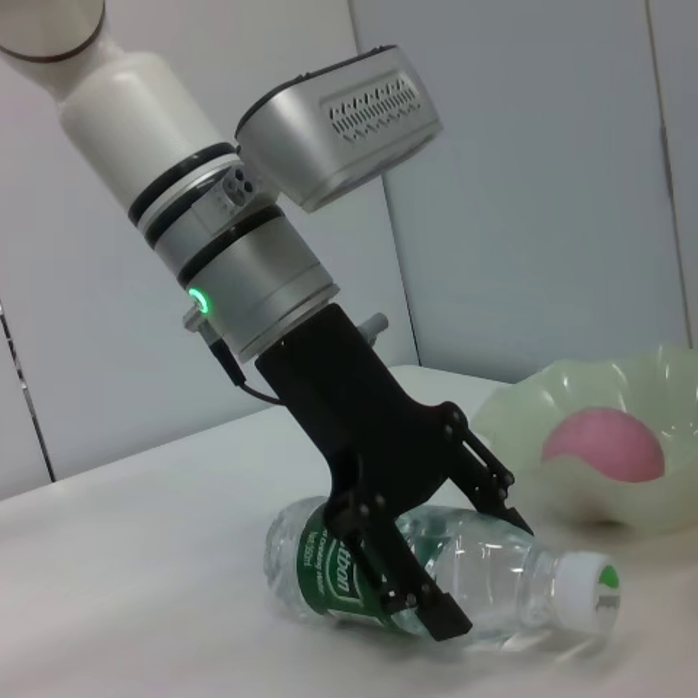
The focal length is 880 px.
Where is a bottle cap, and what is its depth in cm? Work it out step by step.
Pixel: (586, 585)
Edges: (586, 553), (586, 633)
Span in the image = 633 - 553 = 80 px
Real span: about 3.4 cm
Depth = focal length * real span / span in the image = 880 * 3.4 / 80 = 37.4 cm
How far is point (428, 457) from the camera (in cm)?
38.4
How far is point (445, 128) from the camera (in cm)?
82.8
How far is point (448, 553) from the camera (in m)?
0.406
